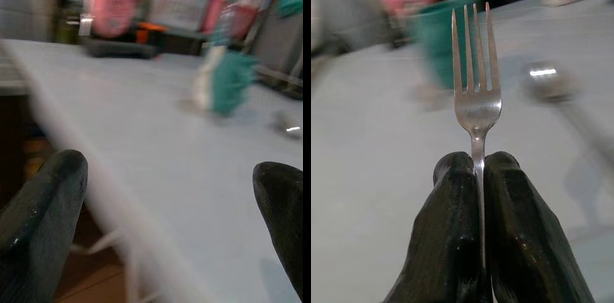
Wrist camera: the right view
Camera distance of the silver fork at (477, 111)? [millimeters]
120 mm
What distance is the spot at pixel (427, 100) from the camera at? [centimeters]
31 cm
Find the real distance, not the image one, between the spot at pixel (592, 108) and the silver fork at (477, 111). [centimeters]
15 cm
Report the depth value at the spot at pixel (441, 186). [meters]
0.07 m
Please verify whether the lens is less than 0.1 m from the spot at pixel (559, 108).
no
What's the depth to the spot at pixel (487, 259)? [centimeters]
7 cm
